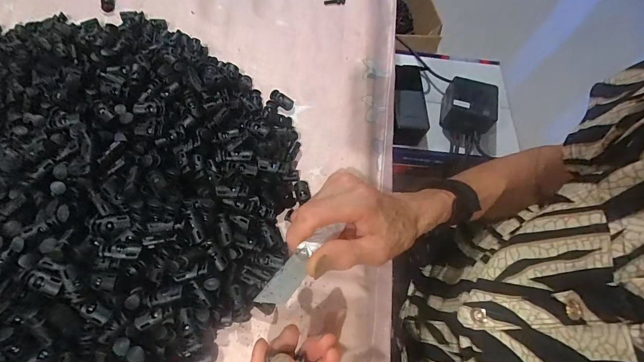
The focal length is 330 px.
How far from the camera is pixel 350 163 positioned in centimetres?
35.1

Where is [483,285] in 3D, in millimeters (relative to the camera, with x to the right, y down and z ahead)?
(141, 92, 299)

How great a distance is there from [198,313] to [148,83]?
8.26 inches

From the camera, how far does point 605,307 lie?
0.221m

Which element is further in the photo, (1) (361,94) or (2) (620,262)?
(1) (361,94)

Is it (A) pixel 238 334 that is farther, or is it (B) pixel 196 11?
(B) pixel 196 11

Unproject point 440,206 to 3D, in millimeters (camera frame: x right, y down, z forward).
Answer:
(110, 24, 317)

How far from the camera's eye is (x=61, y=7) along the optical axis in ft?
1.330

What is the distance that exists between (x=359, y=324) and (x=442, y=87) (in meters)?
0.477

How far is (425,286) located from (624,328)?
210 mm

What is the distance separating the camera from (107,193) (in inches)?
9.75

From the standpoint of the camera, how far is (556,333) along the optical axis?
25.0 centimetres

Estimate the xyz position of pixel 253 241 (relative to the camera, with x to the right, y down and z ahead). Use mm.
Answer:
(-59, 51, 279)

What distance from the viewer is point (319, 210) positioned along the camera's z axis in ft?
0.810

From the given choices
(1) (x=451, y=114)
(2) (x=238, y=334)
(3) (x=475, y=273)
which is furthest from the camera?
(1) (x=451, y=114)

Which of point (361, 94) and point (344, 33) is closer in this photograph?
point (361, 94)

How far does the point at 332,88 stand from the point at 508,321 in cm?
28.4

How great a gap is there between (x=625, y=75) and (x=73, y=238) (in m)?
0.484

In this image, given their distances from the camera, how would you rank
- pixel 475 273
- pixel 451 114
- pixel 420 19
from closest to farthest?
pixel 475 273, pixel 451 114, pixel 420 19

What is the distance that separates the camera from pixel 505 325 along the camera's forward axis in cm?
27.9

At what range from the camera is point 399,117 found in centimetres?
51.8

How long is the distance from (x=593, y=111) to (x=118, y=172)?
44.0 centimetres

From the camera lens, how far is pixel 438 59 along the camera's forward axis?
65.0cm
